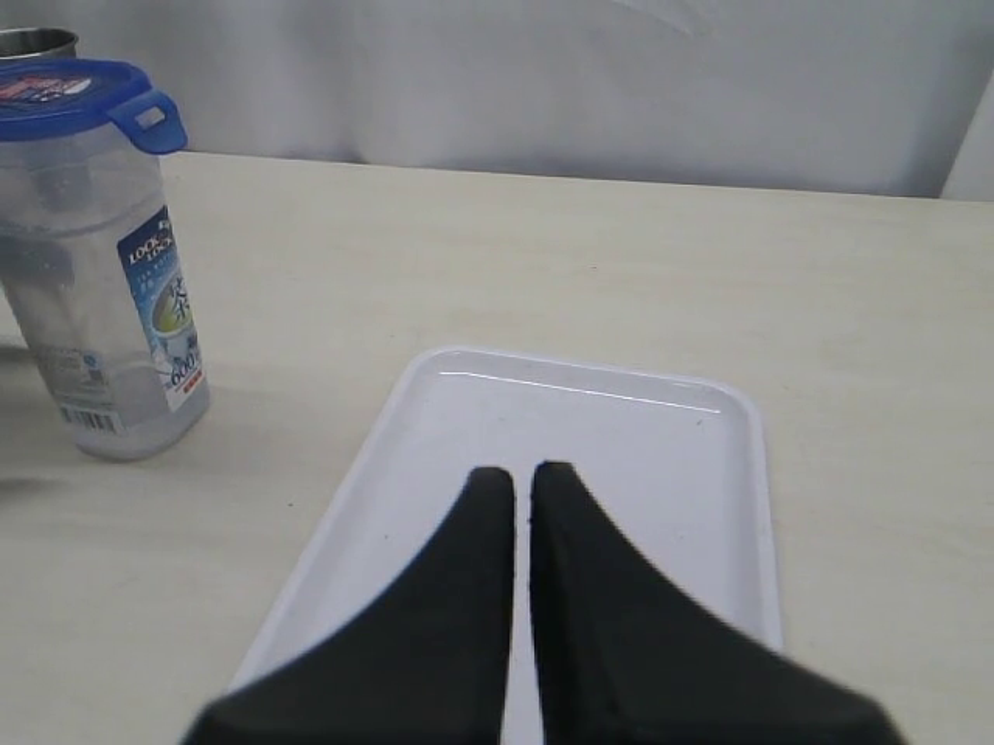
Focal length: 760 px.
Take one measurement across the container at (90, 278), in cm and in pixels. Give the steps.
Actual size ≈ 18.5 cm
Edge pixels: (79, 61), (115, 458)
Size in pixels = sqrt((115 - 79)^2 + (458 - 61)^2) = 399 px
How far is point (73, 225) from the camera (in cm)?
30.3
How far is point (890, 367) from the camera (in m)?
0.472
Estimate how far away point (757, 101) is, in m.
0.660
